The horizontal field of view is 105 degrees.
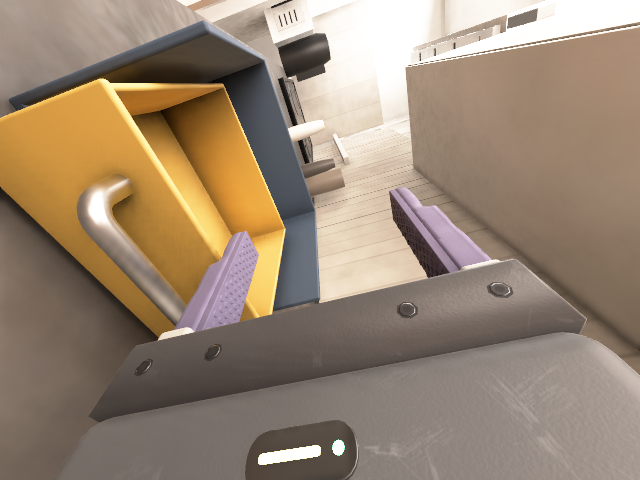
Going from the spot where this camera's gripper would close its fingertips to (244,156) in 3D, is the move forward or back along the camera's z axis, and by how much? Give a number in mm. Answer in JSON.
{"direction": "forward", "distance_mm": 141}

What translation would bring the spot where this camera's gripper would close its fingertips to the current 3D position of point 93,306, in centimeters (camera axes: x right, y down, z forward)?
(-14.9, 5.3, 0.9)

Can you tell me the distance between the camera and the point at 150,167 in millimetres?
124

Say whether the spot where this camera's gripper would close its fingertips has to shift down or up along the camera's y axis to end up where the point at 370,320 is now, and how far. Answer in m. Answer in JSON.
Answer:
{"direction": "down", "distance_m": 0.029}

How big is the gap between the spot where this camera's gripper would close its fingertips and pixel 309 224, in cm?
21.9

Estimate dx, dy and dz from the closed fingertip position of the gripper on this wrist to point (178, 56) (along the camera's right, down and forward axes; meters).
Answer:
(-0.089, -0.106, 0.002)

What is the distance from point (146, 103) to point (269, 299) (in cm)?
18.5

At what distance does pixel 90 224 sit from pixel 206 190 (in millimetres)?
221

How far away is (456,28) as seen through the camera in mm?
2400

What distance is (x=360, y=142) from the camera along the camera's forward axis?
7.702ft

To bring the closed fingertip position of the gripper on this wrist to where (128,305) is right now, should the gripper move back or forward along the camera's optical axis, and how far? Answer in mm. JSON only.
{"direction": "forward", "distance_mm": 22}

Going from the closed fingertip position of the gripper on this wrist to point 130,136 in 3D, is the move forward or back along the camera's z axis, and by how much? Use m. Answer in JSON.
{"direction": "back", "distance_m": 0.037}

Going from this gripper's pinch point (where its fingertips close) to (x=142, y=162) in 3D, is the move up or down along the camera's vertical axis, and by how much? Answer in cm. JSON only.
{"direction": "up", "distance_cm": 2.9}

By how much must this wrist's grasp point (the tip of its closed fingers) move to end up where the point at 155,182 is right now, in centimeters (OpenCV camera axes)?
(-8.6, -2.1, -2.4)

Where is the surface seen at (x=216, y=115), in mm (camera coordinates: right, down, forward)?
(-114, -137, 269)

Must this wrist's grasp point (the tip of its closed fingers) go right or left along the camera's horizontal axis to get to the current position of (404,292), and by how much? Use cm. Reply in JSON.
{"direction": "right", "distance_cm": 2.2}

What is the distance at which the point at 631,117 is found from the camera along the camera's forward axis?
38.8 centimetres

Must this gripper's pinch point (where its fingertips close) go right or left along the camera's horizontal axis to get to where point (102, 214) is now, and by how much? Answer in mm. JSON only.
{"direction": "left", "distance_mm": 96}

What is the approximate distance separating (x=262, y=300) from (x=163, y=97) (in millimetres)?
183

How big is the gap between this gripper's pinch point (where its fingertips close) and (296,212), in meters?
0.26
